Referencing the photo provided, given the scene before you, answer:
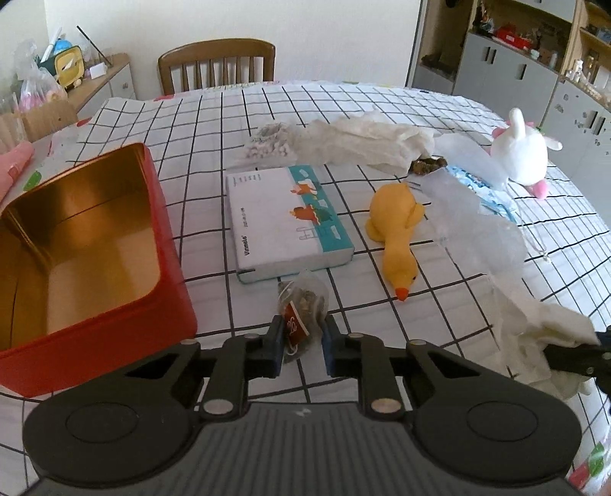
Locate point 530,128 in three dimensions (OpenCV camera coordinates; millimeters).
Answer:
(329, -183, 284)

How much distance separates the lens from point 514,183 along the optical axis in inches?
13.14

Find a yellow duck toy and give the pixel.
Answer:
(397, 236)

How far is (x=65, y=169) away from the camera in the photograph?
0.967 feet

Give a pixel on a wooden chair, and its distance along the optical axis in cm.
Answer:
[217,64], 90.2 cm

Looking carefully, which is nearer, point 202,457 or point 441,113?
point 202,457

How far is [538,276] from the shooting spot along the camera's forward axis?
0.224 m

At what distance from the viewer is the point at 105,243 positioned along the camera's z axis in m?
0.223

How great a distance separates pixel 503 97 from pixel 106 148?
253.6 centimetres

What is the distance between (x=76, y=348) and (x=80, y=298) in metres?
0.091

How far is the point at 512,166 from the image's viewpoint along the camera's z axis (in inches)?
12.28

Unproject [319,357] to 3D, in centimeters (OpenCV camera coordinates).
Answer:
(1.0, 6.6, 17.4)

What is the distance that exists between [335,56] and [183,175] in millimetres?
1126

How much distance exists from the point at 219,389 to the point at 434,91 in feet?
10.404

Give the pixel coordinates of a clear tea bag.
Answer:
(304, 305)

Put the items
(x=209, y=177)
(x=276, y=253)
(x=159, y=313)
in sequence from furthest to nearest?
(x=209, y=177) → (x=276, y=253) → (x=159, y=313)

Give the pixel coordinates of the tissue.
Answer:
[542,338]

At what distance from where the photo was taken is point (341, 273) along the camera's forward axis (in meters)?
0.217

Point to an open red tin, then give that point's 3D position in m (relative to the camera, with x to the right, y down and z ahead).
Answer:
(76, 247), at (-0.226, -0.007, 0.218)

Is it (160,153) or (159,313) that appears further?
(160,153)

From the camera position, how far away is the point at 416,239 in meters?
0.245

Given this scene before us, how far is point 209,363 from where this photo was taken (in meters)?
0.088
